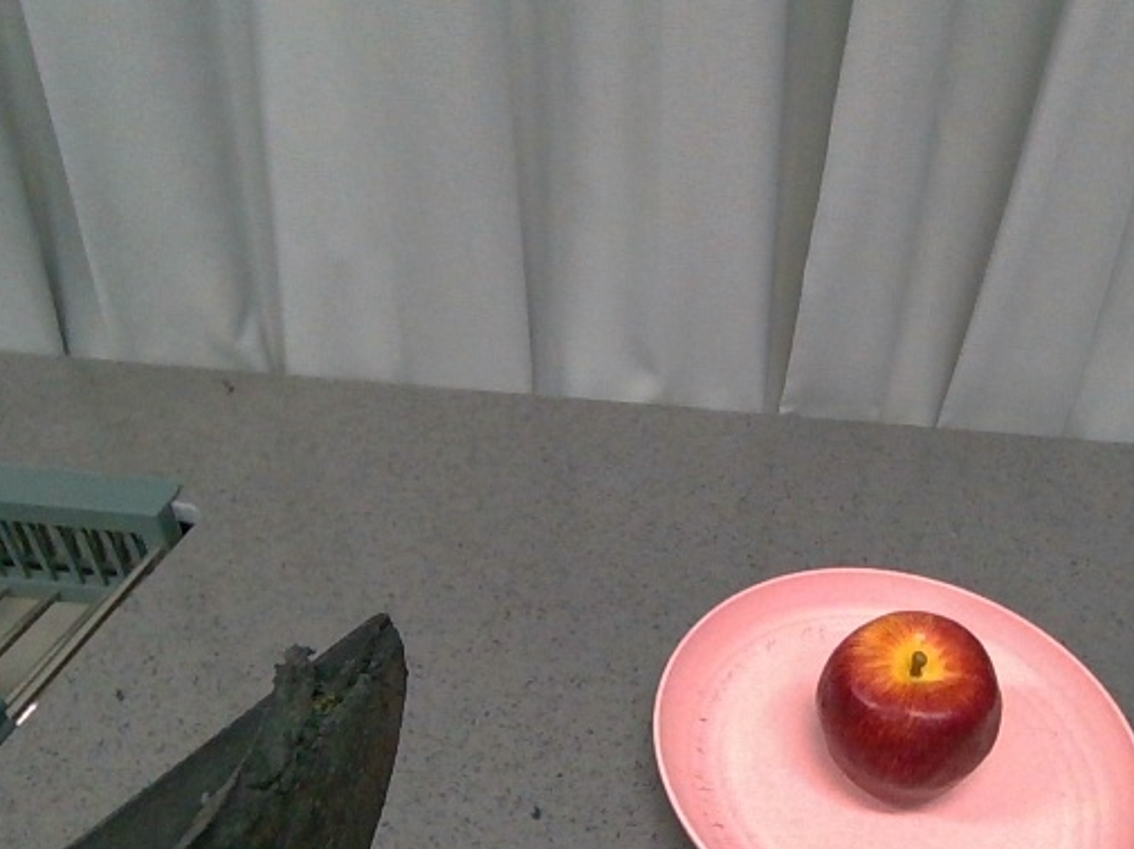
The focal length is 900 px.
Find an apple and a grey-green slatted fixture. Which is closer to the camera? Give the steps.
Apple: at (908, 692), depth ≈ 37.7 cm
Grey-green slatted fixture: at (61, 540), depth ≈ 59.8 cm
Depths: 37.7 < 59.8
Closer to the camera: apple
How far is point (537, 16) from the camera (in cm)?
58.7
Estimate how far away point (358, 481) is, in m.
0.618
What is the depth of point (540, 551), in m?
0.562
